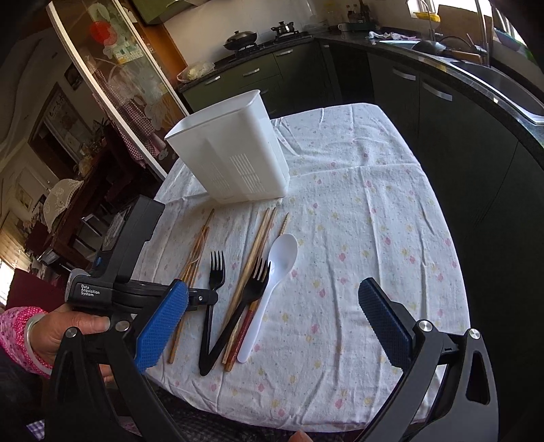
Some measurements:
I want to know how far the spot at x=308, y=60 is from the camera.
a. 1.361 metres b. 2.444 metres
a. 1.361 metres
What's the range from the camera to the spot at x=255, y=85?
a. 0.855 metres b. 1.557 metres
b. 1.557 metres
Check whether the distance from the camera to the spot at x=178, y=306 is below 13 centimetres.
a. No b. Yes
b. Yes
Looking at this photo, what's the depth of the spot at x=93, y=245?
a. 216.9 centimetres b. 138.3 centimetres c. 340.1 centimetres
a. 216.9 centimetres
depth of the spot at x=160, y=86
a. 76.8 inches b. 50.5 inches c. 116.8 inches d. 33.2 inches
b. 50.5 inches
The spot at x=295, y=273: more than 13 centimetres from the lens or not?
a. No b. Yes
b. Yes
